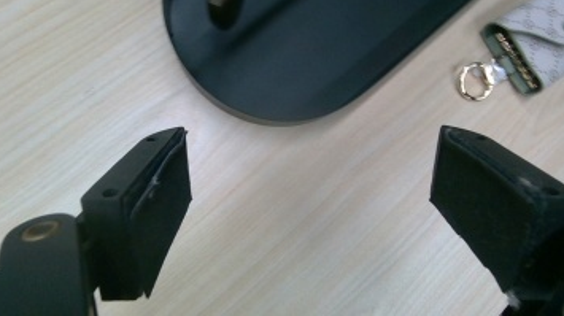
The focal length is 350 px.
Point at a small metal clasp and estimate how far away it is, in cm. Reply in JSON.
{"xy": [485, 67], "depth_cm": 25.8}
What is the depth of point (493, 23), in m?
0.26
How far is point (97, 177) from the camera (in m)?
0.21
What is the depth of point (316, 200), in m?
0.23
